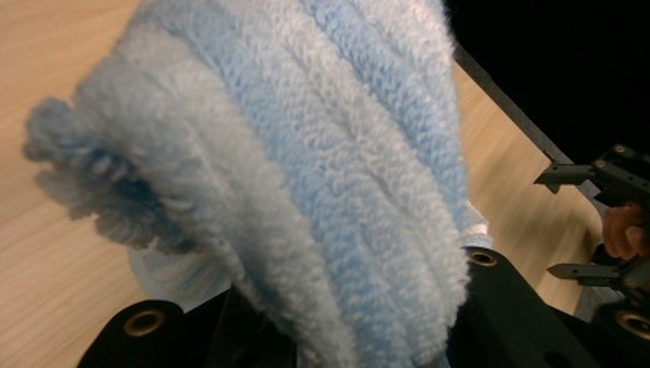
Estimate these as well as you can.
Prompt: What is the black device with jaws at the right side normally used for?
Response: Gripping and picking up objects

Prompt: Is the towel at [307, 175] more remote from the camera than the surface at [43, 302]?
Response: No.

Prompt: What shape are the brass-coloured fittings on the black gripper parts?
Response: Round, like rings

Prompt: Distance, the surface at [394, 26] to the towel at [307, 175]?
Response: 1.3 in.

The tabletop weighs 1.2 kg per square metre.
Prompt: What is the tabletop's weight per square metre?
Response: 1.2 kg

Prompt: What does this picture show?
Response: A fluffy blue and white striped cloth is held up close to the camera by a black gripper above a light wood-grain surface, with another black gripper and part of a hand at the right.

